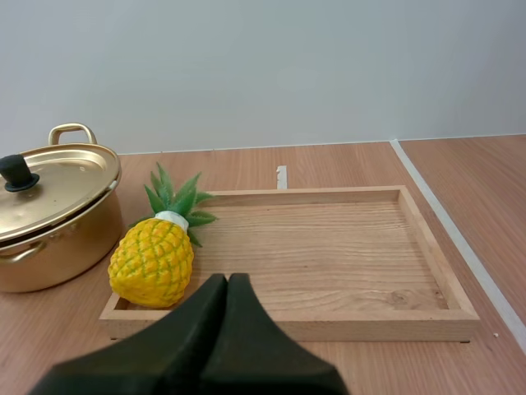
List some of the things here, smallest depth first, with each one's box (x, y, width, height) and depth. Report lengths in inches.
yellow toy pineapple: [108, 164, 108, 144]; 8.6 in
gold metal pot: [0, 123, 122, 169]; 9.7 in
wooden tray: [100, 186, 379, 156]; 10.7 in

